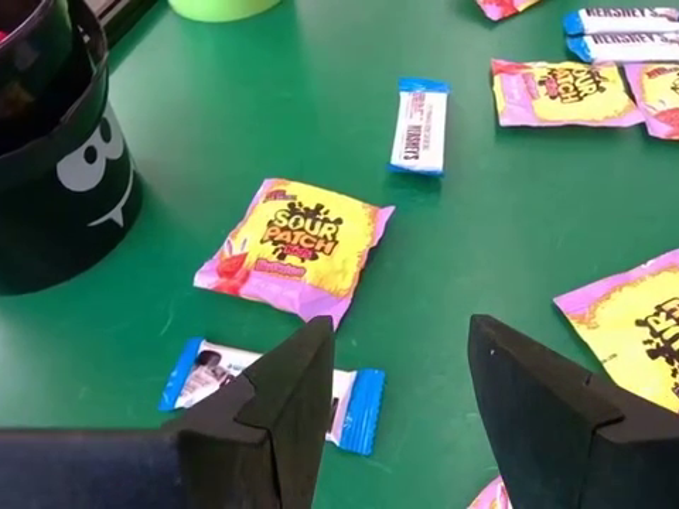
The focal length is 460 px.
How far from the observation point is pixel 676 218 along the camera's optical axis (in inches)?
9.04

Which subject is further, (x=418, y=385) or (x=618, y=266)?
(x=618, y=266)

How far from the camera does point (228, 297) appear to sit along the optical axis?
23.0 cm

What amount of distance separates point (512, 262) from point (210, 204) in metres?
0.170

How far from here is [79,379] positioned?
0.212 metres

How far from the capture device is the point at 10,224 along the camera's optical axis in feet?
0.663

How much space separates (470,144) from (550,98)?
6.4 cm

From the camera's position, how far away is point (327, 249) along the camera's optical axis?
229 mm

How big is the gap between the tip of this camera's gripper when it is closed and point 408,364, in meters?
0.097

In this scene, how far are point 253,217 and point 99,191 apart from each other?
7.5 centimetres

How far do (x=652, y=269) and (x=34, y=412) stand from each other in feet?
0.954

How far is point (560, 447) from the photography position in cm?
6.5

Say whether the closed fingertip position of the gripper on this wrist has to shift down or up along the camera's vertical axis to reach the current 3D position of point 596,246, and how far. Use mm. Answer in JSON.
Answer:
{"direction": "up", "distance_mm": 24}

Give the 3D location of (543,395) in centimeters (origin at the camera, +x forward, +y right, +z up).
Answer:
(6.9, 3.2, -2.2)

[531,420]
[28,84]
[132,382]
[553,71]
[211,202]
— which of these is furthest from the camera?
[553,71]

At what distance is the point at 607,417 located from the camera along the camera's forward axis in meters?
0.058

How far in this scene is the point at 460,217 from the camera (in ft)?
0.804

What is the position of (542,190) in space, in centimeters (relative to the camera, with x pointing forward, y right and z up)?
(25.0, 11.4, 3.6)

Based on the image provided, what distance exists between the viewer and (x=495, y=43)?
337mm

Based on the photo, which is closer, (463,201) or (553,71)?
(463,201)

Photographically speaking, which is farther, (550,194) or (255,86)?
(255,86)

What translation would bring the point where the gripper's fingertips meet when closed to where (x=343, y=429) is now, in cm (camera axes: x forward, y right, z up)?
(7.3, -1.5, -4.9)

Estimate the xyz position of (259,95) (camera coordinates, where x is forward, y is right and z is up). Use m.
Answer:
(0.325, -0.056, 0.112)

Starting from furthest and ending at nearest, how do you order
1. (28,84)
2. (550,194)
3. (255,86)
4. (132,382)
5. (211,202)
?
(255,86)
(211,202)
(550,194)
(132,382)
(28,84)

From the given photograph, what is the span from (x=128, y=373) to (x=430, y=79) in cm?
26.0

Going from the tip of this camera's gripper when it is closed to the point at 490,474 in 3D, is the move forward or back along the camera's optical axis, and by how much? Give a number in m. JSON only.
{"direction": "forward", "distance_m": 0.062}
